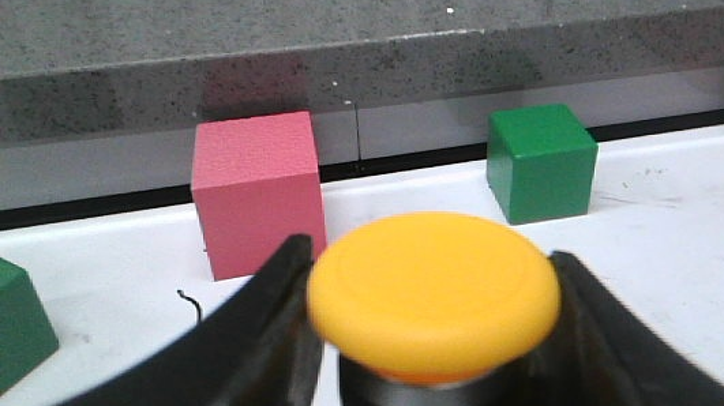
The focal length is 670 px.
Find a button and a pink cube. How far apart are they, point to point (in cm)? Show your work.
Button: at (428, 296), depth: about 9.6 cm
Pink cube: at (255, 187), depth: about 31.8 cm
Gap across the image: about 8.5 cm
Depth gap = 31.8 - 9.6 = 22.2 cm
Total distance = sqrt(gap across the image^2 + depth gap^2) = sqrt(8.5^2 + 22.2^2) = 23.8 cm
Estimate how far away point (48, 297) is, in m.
0.332
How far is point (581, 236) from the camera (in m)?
0.375
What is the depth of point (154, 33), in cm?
37.7
